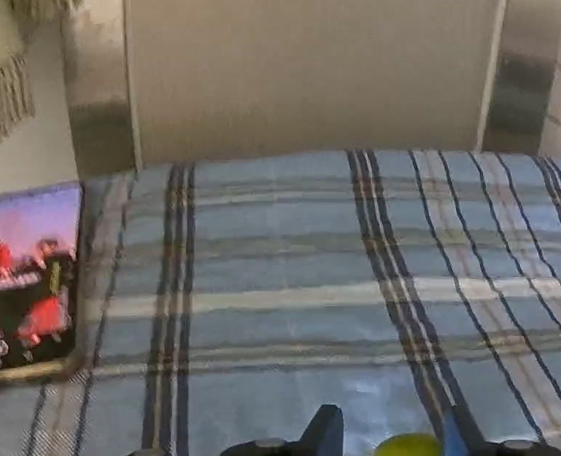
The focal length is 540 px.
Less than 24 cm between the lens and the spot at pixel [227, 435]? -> yes
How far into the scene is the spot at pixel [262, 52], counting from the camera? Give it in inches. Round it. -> approximately 16 in
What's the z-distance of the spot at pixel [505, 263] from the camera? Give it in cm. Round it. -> approximately 27 cm
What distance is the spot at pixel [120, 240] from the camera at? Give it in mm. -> approximately 288 mm
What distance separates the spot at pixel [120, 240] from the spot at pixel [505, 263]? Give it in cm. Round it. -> approximately 21 cm
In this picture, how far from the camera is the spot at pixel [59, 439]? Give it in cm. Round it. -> approximately 18 cm
